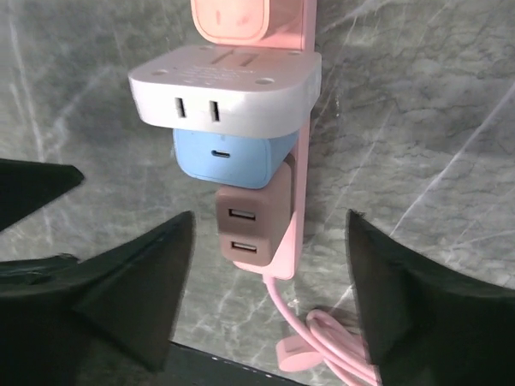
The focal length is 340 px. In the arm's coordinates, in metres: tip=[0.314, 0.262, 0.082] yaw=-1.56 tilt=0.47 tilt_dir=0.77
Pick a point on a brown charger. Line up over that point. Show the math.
Brown charger: pixel (247, 222)
Where the gripper would land: (268, 220)
Offset right in the image ≈ -0.006 m
Offset up in the image ≈ 0.002 m
Image right, in the arm's axes = (cos(yaw), sin(yaw)) = (cos(-1.56), sin(-1.56)) = (0.011, -1.000)
Image up, in the arm's axes = (-sin(yaw), cos(yaw)) = (1.000, 0.011)
Move = offset right × image right + offset up × image up = -0.006 × (0.011, -1.000) + 0.002 × (1.000, 0.011) = (0.002, 0.006) m
Target = tip + move = (0.314, 0.262) + (0.002, 0.006) = (0.316, 0.268) m
Distance to move = √(0.002² + 0.006²) = 0.006 m
Already lined up (within 0.02 m)? 0.006 < 0.02, so yes
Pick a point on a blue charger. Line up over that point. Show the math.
Blue charger: pixel (222, 158)
Where the gripper would land: (268, 220)
Offset right in the image ≈ -0.017 m
Offset up in the image ≈ 0.030 m
Image right, in the arm's axes = (cos(yaw), sin(yaw)) = (cos(-1.56), sin(-1.56)) = (0.011, -1.000)
Image up, in the arm's axes = (-sin(yaw), cos(yaw)) = (1.000, 0.011)
Move = offset right × image right + offset up × image up = -0.017 × (0.011, -1.000) + 0.030 × (1.000, 0.011) = (0.030, 0.017) m
Target = tip + move = (0.314, 0.262) + (0.030, 0.017) = (0.344, 0.279) m
Distance to move = √(0.030² + 0.017²) = 0.034 m
Already lined up (within 0.02 m)? 0.034 ≥ 0.02, so no
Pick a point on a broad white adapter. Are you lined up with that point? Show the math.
Broad white adapter: pixel (224, 86)
Where the gripper would land: (268, 220)
Offset right in the image ≈ -0.007 m
Offset up in the image ≈ 0.063 m
Image right, in the arm's axes = (cos(yaw), sin(yaw)) = (cos(-1.56), sin(-1.56)) = (0.011, -1.000)
Image up, in the arm's axes = (-sin(yaw), cos(yaw)) = (1.000, 0.011)
Move = offset right × image right + offset up × image up = -0.007 × (0.011, -1.000) + 0.063 × (1.000, 0.011) = (0.063, 0.008) m
Target = tip + move = (0.314, 0.262) + (0.063, 0.008) = (0.377, 0.270) m
Distance to move = √(0.063² + 0.008²) = 0.064 m
Lined up (within 0.02 m)? 0.064 ≥ 0.02, so no
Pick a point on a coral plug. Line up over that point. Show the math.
Coral plug: pixel (229, 5)
Where the gripper would land: (268, 220)
Offset right in the image ≈ -0.010 m
Offset up in the image ≈ 0.085 m
Image right, in the arm's axes = (cos(yaw), sin(yaw)) = (cos(-1.56), sin(-1.56)) = (0.011, -1.000)
Image up, in the arm's axes = (-sin(yaw), cos(yaw)) = (1.000, 0.011)
Move = offset right × image right + offset up × image up = -0.010 × (0.011, -1.000) + 0.085 × (1.000, 0.011) = (0.085, 0.011) m
Target = tip + move = (0.314, 0.262) + (0.085, 0.011) = (0.399, 0.273) m
Distance to move = √(0.085² + 0.011²) = 0.086 m
Already lined up (within 0.02 m)? 0.086 ≥ 0.02, so no
